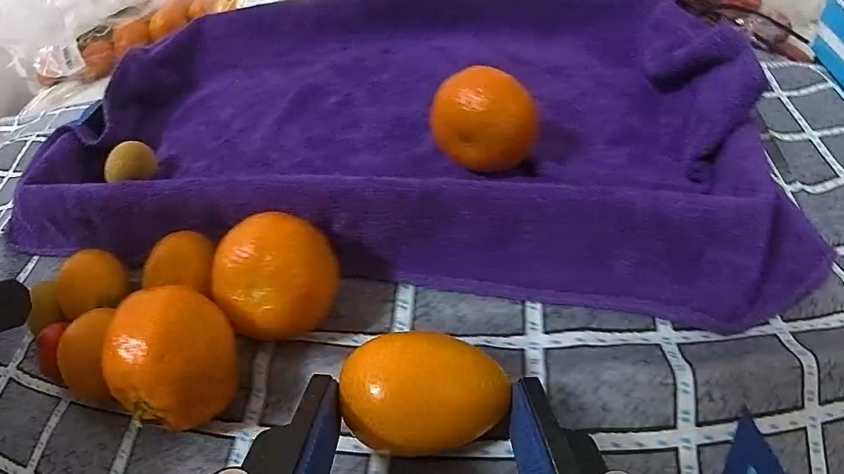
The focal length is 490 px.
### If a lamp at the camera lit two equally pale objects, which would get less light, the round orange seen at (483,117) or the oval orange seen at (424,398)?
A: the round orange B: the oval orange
A: the round orange

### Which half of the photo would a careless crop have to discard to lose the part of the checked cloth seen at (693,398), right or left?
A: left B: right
B: right

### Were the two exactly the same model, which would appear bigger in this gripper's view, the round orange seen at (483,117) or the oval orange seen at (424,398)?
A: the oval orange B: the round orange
A: the oval orange

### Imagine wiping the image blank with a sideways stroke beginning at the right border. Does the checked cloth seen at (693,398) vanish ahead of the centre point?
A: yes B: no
A: yes

